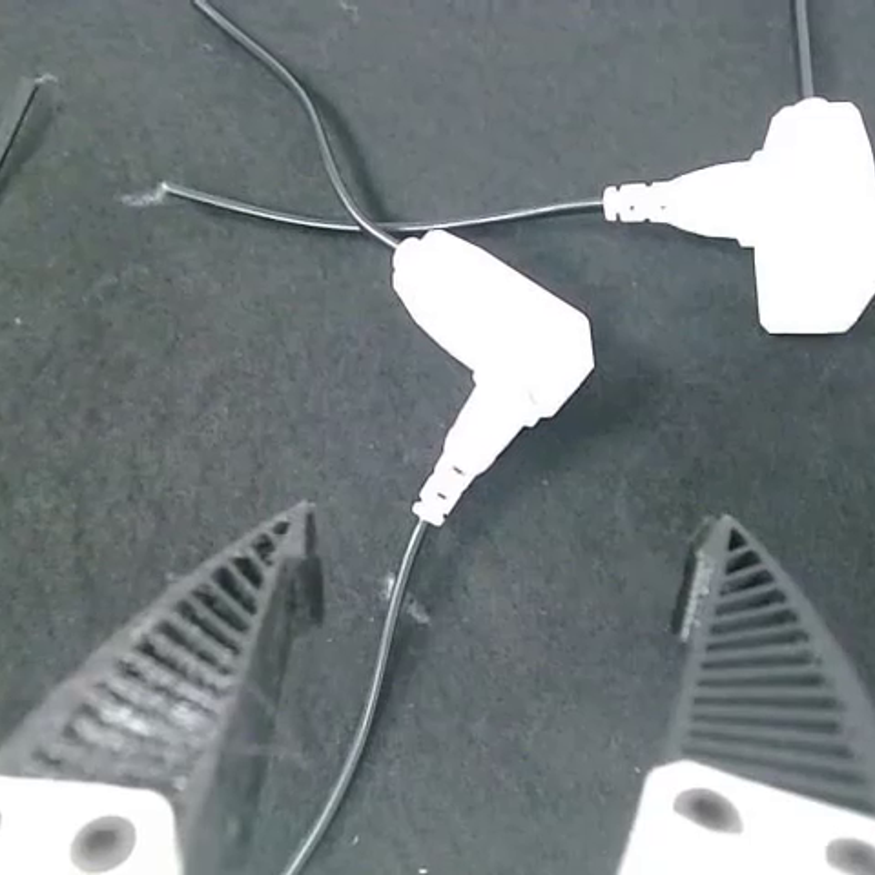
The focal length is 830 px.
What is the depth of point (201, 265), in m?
0.251
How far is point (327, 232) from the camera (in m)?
0.245
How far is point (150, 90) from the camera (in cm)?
27.6
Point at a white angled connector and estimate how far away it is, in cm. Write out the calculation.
Pixel: (801, 201)
Endpoints: (732, 162), (810, 333)
Apparent size = √((810 − 732)² + (333 − 162)²) = 188 px
Actual size ≈ 4.5 cm
Depth = focal length × actual size / apparent size = 830 × 4.5 / 188 = 19.9 cm
